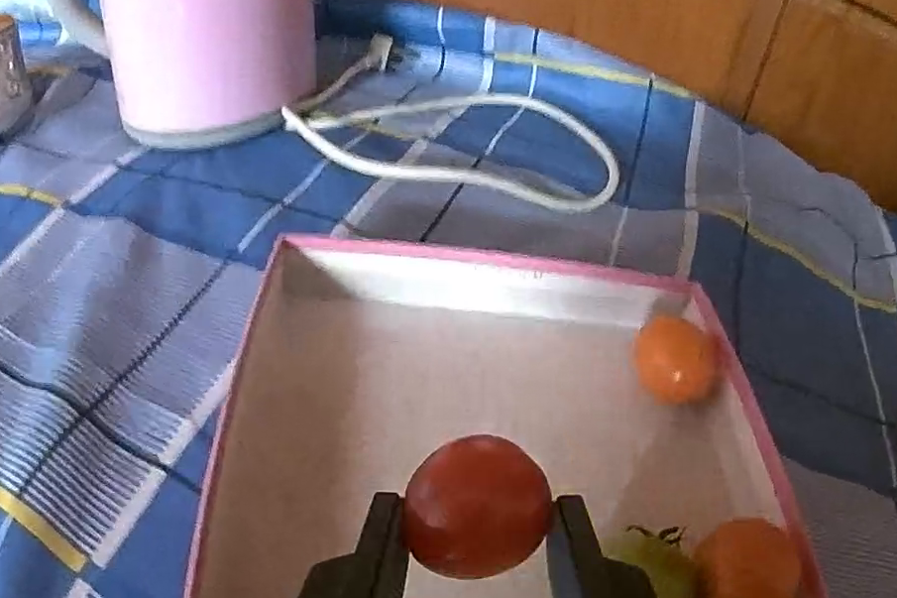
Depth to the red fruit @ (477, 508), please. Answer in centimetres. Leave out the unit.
11.0

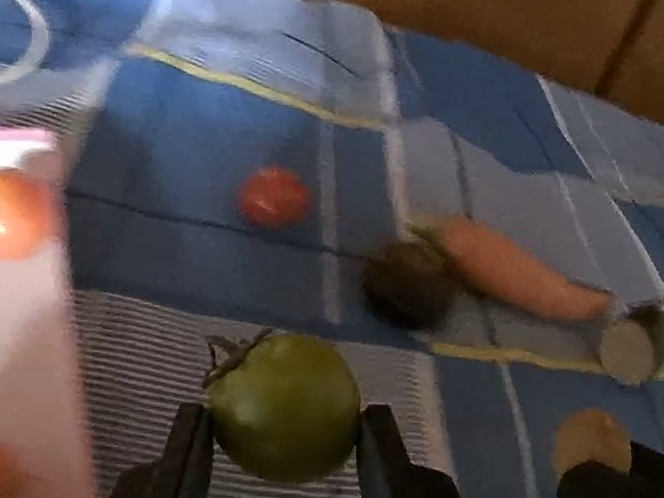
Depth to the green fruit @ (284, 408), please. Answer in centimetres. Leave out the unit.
11.0

